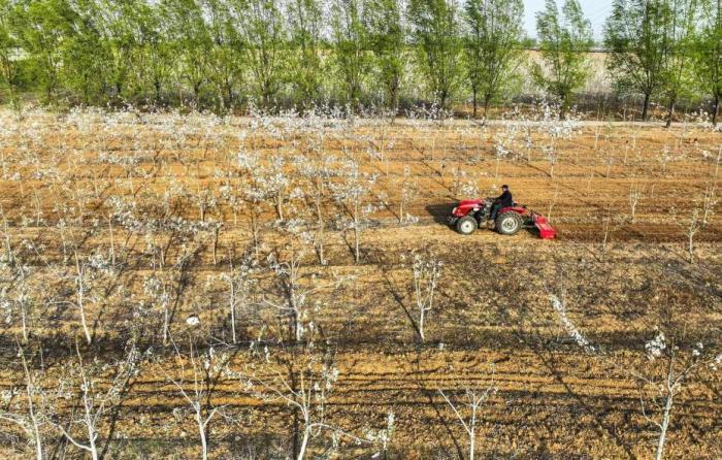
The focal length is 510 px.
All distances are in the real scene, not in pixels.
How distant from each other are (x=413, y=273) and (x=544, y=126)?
21.3 meters

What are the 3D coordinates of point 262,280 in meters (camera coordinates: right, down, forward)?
(-2.78, 1.41, 14.41)

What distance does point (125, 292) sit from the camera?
13.6 metres

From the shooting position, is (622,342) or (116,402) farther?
(622,342)

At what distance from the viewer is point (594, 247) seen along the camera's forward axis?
16422 mm

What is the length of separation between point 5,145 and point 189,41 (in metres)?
14.2

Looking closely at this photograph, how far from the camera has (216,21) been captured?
122 feet

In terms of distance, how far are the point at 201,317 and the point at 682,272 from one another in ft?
43.9

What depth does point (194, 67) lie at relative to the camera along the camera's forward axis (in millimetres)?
36938

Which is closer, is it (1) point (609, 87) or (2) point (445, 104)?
(2) point (445, 104)

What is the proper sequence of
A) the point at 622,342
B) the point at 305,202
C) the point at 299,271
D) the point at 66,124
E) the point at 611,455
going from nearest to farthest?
the point at 611,455 → the point at 622,342 → the point at 299,271 → the point at 305,202 → the point at 66,124

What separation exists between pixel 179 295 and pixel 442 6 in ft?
101

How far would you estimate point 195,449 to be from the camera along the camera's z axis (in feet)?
28.5

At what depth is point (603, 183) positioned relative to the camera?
2369 cm

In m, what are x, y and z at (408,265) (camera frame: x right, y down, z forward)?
(1.43, 1.06, 15.15)

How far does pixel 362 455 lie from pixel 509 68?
118ft

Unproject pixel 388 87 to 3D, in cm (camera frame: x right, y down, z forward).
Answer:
(204, -1066, 3803)

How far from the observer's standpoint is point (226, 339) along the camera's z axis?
11.8 m

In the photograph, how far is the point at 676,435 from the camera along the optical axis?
29.1 ft

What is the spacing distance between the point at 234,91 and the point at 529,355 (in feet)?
111

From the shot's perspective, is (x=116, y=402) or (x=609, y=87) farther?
(x=609, y=87)

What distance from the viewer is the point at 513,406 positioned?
9.54 metres

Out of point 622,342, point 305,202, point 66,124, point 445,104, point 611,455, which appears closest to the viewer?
point 611,455
